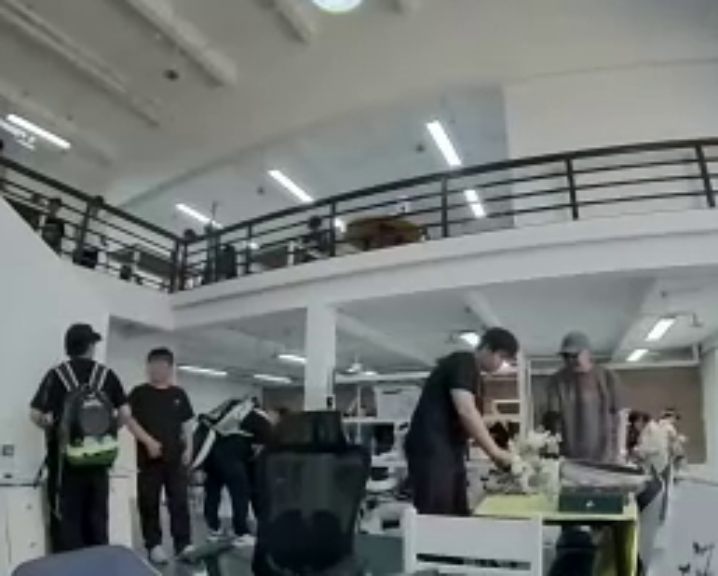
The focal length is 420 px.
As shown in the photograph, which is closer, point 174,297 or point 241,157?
point 174,297

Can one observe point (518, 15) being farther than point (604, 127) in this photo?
Yes

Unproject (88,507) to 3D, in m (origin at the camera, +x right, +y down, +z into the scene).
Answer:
(-1.691, 1.232, 2.176)

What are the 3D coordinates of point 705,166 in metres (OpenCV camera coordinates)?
(3.093, -1.271, 3.111)

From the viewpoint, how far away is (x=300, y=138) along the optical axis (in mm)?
5938

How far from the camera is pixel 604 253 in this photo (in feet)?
9.964

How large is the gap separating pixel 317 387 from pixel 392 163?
4172mm

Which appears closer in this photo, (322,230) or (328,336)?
(328,336)

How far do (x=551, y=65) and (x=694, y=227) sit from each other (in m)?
2.524

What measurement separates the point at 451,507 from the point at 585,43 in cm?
485.7

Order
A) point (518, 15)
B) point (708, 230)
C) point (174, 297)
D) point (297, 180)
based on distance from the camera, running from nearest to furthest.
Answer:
point (708, 230)
point (518, 15)
point (174, 297)
point (297, 180)

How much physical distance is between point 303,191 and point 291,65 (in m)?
2.294

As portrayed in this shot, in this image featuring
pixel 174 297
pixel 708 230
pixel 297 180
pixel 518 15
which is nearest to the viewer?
pixel 708 230

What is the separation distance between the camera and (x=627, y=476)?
1.534m

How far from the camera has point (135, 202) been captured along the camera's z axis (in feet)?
23.860

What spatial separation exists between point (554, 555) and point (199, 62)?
6886mm

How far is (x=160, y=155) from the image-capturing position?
22.618ft

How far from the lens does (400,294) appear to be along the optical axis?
12.767 ft

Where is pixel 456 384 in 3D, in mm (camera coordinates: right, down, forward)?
(530, 524, 2219)

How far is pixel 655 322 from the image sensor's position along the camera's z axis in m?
4.274

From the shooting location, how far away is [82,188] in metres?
7.359

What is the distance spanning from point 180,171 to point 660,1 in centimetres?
677.6

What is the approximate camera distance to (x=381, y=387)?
386.5 cm
